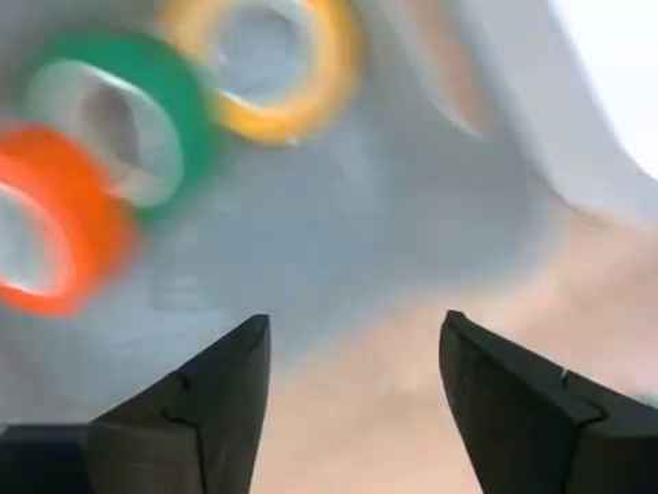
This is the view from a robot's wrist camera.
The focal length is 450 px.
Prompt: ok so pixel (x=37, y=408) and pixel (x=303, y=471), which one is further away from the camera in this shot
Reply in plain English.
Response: Given pixel (x=37, y=408) and pixel (x=303, y=471), the farther one from the lens is pixel (x=303, y=471).

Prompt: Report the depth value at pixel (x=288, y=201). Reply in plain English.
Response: The picture puts pixel (x=288, y=201) at a depth of 18.5 cm.

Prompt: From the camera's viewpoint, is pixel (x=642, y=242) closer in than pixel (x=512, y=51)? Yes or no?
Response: no

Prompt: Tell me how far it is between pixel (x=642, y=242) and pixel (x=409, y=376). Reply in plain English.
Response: Pixel (x=642, y=242) and pixel (x=409, y=376) sit about 12.7 cm from each other.

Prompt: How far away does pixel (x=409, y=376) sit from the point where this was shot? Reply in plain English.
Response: The camera's distance to pixel (x=409, y=376) comes out to 20.5 cm.

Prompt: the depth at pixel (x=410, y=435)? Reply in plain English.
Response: The depth at pixel (x=410, y=435) is 21.0 cm.

